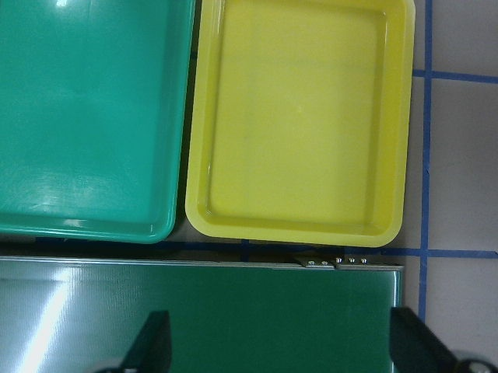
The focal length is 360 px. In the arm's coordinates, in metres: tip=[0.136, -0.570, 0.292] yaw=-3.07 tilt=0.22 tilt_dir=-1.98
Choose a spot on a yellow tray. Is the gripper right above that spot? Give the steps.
Yellow tray: pixel (299, 117)
Going straight down, the gripper lands at: (241, 259)
Offset right in the picture ~ 0.082 m
Offset up in the picture ~ 0.171 m
Picture right, in the arm's axes = (cos(yaw), sin(yaw)) = (cos(-3.07), sin(-3.07)) = (-0.997, -0.072)
Picture up, in the arm's axes = (-sin(yaw), cos(yaw)) = (0.072, -0.997)
Move = offset right * picture right + offset up * picture up = 0.082 * (-0.997, -0.072) + 0.171 * (0.072, -0.997) = (-0.069, -0.176) m
New position = tip + move = (0.136, -0.570) + (-0.069, -0.176) = (0.067, -0.746) m
Distance to move = sqrt((-0.069)**2 + (-0.176)**2) = 0.189 m
Lined up (within 0.02 m)? 0.189 >= 0.02, so no
